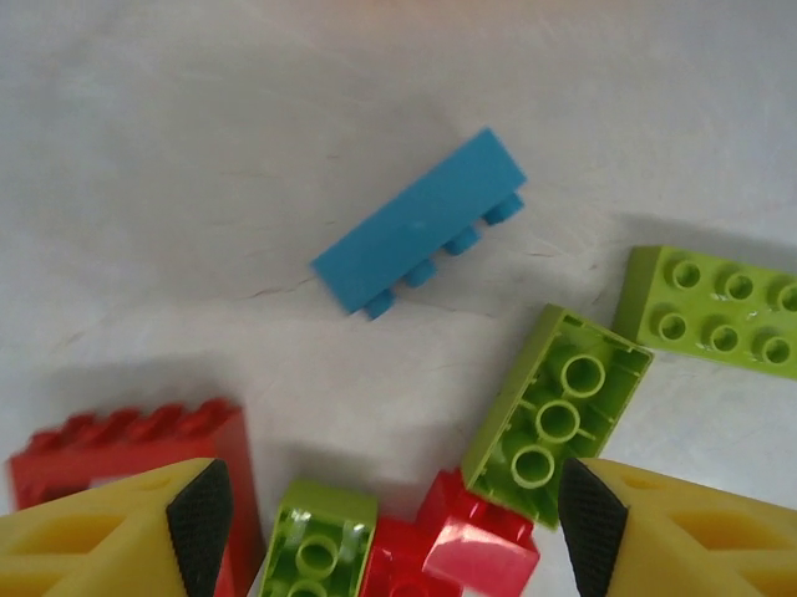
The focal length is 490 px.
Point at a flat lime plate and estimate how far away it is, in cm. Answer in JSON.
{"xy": [716, 311], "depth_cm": 14.7}
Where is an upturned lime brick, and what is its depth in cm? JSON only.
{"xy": [558, 413], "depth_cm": 15.3}
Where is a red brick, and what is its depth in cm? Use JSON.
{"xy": [467, 547], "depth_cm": 14.4}
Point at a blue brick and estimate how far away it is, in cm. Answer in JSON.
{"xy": [417, 224], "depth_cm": 13.5}
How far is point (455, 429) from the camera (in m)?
0.17
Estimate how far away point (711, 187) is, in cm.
16.3
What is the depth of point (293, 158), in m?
0.17
